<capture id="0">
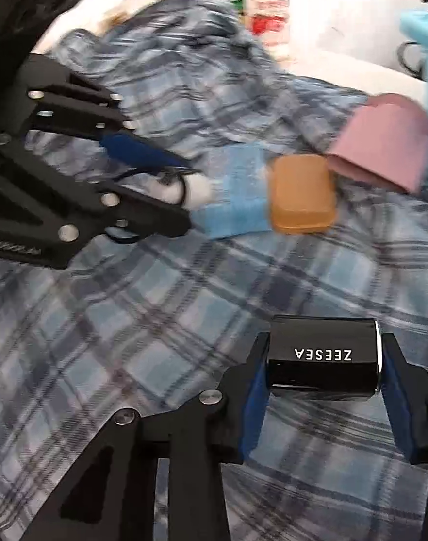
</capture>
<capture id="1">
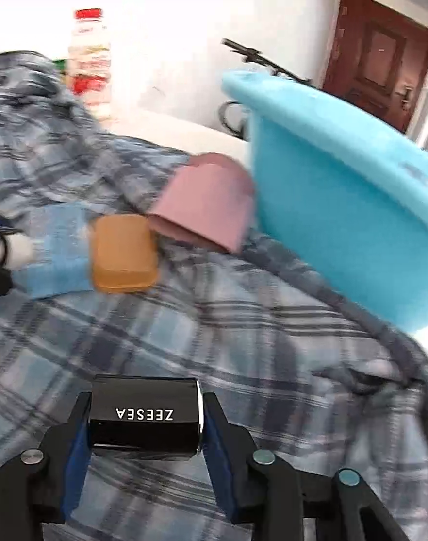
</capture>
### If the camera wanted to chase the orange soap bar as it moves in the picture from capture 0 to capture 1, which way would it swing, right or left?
Left.

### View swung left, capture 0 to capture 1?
No.

